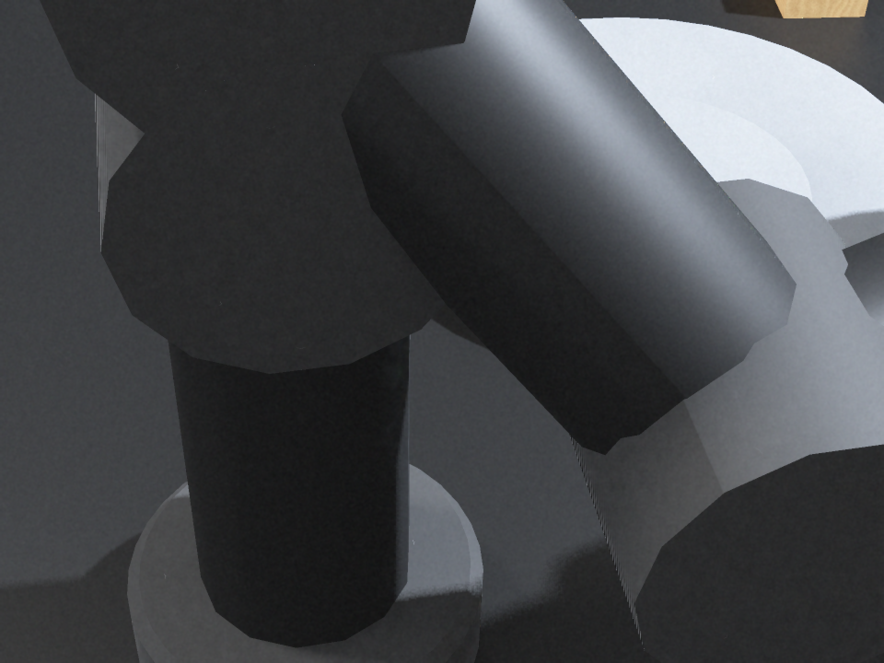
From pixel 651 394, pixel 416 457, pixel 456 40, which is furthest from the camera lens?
pixel 416 457

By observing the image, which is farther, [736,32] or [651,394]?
[736,32]

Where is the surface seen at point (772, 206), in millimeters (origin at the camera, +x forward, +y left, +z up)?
(366, -79, 30)

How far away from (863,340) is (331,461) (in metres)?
0.14

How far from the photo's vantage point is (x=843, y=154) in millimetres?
673

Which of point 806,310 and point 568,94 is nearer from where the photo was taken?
point 568,94

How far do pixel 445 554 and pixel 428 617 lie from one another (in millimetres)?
24

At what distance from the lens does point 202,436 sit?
0.40 m

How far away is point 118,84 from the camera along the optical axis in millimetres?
291

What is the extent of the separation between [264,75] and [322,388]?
0.333 feet

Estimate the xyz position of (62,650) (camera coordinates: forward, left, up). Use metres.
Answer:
(0.483, 0.120, -0.101)

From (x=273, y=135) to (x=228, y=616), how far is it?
0.623 feet

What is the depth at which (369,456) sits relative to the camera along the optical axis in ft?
1.32

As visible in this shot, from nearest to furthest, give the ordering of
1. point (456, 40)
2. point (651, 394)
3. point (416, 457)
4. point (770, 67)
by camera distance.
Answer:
point (456, 40) < point (651, 394) < point (416, 457) < point (770, 67)

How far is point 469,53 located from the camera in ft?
0.99

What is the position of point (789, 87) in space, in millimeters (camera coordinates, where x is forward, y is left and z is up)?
(709, -162, 113)

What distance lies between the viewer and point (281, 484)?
0.40m

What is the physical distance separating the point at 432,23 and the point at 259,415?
12.5 centimetres

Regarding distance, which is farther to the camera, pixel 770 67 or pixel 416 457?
pixel 770 67

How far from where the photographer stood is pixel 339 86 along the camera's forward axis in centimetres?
30.1

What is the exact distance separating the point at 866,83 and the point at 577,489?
1.004 ft

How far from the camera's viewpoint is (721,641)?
344 millimetres

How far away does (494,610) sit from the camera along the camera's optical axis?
0.50 metres
